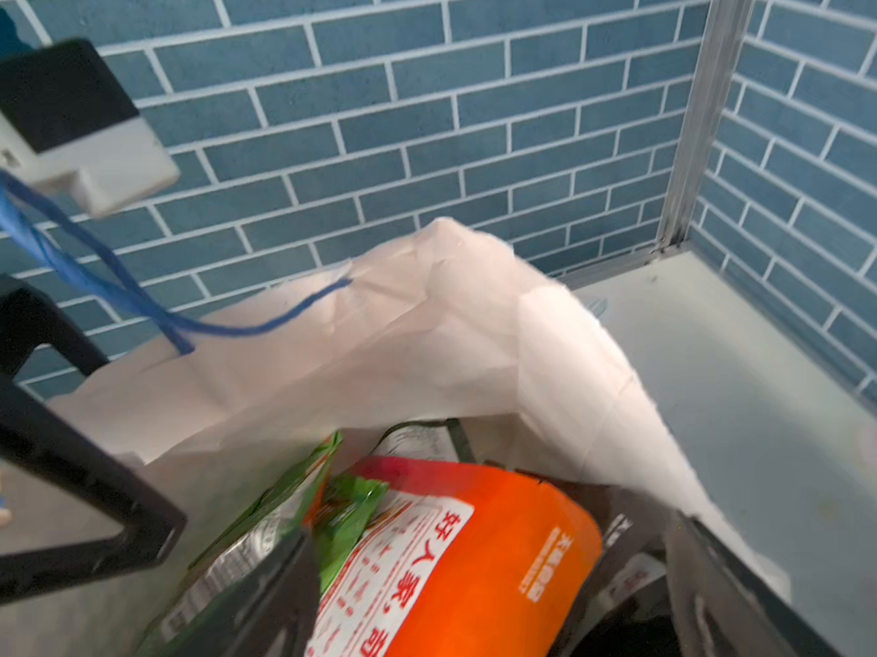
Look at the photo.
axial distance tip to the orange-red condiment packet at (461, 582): 4 cm
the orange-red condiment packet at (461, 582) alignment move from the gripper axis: left by 1 cm, then down by 9 cm
